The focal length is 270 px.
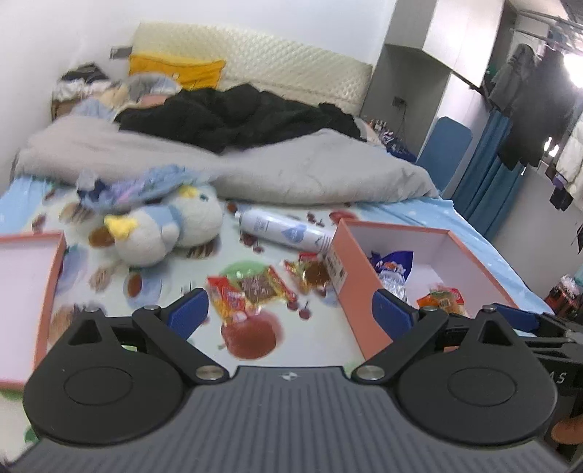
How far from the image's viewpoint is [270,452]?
37mm

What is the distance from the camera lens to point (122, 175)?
549mm

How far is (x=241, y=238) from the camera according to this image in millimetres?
578

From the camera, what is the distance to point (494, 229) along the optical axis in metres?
2.02

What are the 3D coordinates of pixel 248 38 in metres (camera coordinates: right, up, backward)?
(-0.293, 1.305, -1.526)

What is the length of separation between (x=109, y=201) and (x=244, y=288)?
0.30 meters

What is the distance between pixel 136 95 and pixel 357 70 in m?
1.61

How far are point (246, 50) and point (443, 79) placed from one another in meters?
1.48

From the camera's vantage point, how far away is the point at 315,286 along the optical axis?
1.679 feet

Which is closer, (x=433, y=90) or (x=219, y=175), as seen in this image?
(x=219, y=175)

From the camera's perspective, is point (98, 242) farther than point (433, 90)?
No

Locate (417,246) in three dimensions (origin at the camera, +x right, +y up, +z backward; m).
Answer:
(0.309, -0.046, -0.617)

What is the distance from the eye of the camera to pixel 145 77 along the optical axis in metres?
1.11

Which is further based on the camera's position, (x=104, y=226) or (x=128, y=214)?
(x=104, y=226)

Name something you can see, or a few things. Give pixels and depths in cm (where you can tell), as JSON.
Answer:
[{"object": "brown window", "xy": [251, 293]}, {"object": "fruit-printed bed sheet", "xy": [171, 262], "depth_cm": 46.6}]

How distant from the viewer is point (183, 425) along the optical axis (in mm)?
40

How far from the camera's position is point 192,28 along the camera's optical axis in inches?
54.28

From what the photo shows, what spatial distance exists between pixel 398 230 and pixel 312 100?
1.66 metres
